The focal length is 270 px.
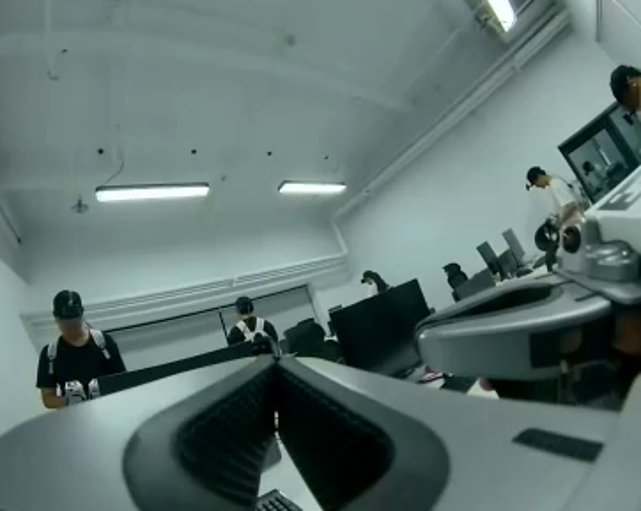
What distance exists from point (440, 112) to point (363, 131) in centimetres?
115.6

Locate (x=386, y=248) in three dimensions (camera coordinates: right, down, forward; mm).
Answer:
(1138, -112, 4605)

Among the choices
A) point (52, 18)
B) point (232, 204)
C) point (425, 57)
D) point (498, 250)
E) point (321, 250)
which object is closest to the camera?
point (52, 18)

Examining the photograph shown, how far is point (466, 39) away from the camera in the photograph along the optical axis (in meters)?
2.76

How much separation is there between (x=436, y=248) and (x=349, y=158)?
2.01 metres

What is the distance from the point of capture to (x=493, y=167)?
10.513 feet

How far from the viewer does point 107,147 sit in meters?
2.07

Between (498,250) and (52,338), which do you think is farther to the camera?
(498,250)

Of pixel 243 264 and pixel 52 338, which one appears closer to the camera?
pixel 52 338

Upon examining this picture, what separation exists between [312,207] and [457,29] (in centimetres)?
380.1

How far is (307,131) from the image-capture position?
10.974 ft

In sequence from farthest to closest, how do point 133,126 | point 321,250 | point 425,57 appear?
point 321,250
point 425,57
point 133,126

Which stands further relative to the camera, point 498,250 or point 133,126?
point 498,250

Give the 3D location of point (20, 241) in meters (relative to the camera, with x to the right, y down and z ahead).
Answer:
(-3.890, -0.064, 2.142)

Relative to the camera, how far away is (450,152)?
357.3 centimetres

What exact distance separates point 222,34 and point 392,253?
3941mm

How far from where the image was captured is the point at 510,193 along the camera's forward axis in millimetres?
3116

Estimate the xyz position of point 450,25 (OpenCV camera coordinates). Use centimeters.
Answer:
(174.3, -270.2, 249.4)

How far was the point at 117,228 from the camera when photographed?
3051mm

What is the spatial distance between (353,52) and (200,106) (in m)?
1.75

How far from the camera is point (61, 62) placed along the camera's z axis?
1124 millimetres

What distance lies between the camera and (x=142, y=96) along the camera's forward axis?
6.031ft

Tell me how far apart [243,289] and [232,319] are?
1.944 ft
